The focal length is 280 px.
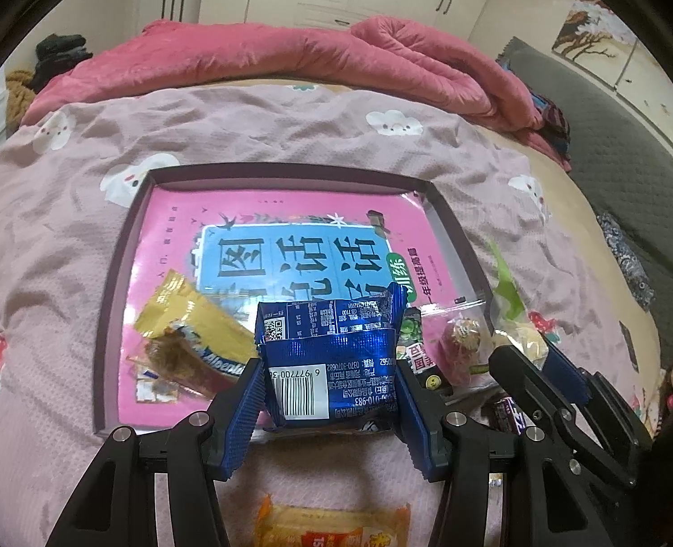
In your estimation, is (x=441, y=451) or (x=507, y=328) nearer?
(x=441, y=451)

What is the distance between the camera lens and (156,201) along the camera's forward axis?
212mm

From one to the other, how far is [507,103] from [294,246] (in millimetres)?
1006

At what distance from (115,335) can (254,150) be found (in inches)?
9.22

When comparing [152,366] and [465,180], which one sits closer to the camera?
[152,366]

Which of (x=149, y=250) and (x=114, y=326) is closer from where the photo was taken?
(x=114, y=326)

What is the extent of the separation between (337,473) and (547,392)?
0.430 feet

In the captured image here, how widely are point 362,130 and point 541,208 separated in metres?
0.35

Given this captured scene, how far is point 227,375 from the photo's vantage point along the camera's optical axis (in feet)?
0.43

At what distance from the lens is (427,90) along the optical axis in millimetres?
584

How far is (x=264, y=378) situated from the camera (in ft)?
0.35

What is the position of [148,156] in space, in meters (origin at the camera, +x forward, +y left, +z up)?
(0.243, 0.211, 0.138)

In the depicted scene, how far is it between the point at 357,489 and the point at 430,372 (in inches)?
3.63

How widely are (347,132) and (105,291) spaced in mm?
336

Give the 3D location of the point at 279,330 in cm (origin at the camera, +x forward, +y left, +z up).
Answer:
(11.1, 2.4, -2.3)

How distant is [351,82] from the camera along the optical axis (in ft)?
1.82

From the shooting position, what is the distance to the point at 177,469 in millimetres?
47

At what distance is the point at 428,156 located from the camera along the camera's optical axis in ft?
1.10

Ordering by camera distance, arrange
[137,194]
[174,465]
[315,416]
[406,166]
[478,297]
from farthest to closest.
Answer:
[406,166] → [478,297] → [137,194] → [315,416] → [174,465]

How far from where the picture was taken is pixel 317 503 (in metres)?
0.13

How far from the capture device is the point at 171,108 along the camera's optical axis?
29.1 centimetres

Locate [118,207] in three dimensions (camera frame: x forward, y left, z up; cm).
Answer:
(18.9, 19.5, 6.4)

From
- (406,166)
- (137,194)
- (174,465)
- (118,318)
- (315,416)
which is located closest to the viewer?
(174,465)
